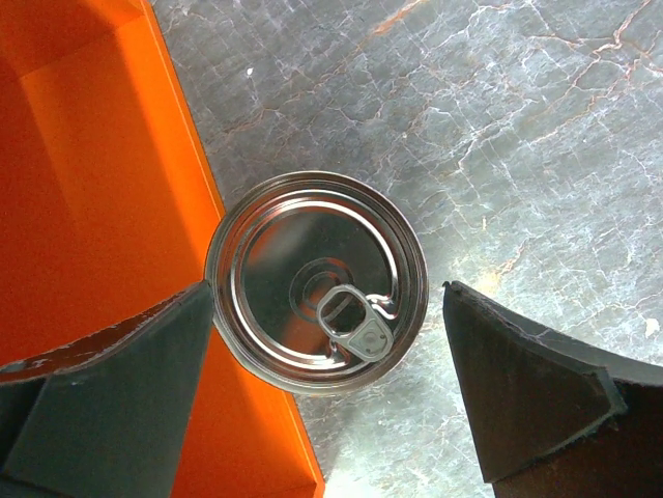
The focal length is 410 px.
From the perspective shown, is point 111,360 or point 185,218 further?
point 185,218

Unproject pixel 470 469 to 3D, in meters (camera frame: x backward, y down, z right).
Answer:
(-0.261, 0.143, 0.091)

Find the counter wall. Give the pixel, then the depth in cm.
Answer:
(93, 209), 27.7 cm

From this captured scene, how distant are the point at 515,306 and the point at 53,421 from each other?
0.24m

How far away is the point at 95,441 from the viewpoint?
0.249 feet

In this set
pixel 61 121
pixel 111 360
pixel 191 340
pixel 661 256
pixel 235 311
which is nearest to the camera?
pixel 111 360

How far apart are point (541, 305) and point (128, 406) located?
0.759ft

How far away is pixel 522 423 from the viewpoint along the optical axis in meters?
0.09

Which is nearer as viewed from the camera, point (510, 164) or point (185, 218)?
point (510, 164)

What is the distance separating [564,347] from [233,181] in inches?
8.75

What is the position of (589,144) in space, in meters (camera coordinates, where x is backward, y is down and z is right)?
(-0.230, -0.060, 0.148)

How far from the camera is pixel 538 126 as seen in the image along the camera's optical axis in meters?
0.23

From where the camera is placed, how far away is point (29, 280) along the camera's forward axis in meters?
0.29

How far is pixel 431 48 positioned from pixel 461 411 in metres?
0.23

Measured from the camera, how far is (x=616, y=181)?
0.23 metres

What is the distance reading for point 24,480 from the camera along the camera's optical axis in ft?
0.21

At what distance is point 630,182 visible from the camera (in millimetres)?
228

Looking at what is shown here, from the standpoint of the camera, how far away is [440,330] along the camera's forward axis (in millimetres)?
255
